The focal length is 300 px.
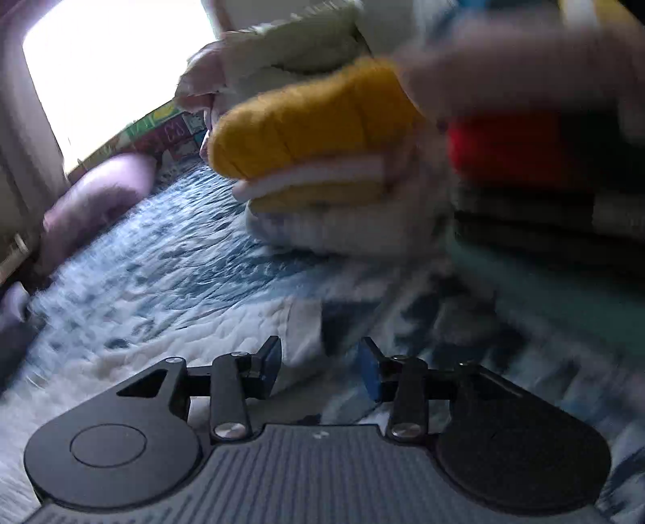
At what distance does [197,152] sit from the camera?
1511 mm

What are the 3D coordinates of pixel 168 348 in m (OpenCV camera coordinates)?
(-0.126, 0.065, 0.224)

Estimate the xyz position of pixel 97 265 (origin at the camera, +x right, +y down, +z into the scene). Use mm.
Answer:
(-580, -15, 634)

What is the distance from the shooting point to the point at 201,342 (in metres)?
0.21

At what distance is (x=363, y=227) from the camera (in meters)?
0.23

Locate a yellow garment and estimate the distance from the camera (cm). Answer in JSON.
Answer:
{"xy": [315, 117], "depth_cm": 18.7}

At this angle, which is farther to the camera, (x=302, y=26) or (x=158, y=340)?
(x=302, y=26)

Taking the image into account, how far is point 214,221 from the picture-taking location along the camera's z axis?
0.49m

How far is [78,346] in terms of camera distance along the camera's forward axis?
0.31 m

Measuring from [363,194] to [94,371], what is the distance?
304 mm

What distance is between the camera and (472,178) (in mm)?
105

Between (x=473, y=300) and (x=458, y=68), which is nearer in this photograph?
(x=458, y=68)

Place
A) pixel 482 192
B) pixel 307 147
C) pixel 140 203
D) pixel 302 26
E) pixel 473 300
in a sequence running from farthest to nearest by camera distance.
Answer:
pixel 140 203
pixel 302 26
pixel 307 147
pixel 473 300
pixel 482 192

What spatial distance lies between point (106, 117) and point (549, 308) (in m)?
2.01

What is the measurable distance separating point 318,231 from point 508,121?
0.641 feet

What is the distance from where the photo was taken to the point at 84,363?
244 millimetres

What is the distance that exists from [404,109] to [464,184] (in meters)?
0.09

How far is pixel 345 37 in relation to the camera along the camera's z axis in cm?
56.6
